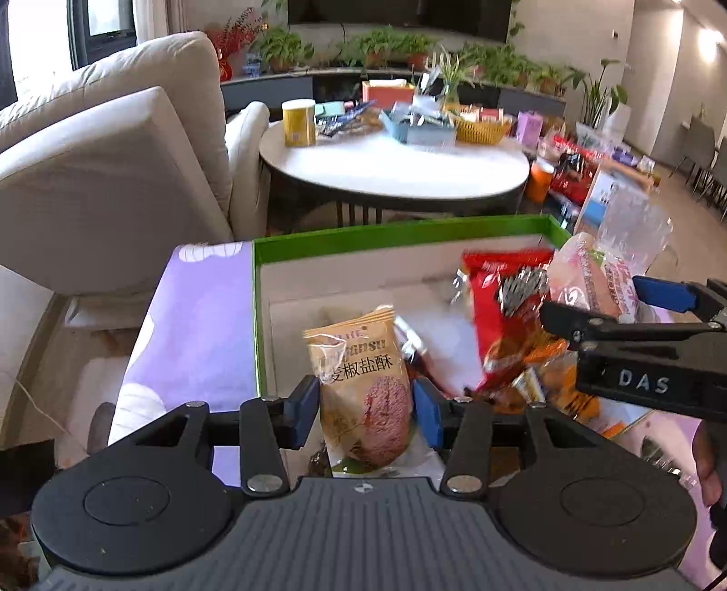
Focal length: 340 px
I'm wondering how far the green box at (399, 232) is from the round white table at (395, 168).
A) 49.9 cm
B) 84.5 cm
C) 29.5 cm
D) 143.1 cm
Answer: A
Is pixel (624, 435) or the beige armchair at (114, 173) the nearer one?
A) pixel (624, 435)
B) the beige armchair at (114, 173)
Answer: A
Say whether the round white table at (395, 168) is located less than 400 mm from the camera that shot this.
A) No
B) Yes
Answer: A
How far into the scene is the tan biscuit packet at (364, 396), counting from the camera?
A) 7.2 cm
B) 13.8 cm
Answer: B
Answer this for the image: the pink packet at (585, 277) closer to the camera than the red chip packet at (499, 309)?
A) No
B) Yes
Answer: B
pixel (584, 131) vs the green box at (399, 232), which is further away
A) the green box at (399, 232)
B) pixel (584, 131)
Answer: B
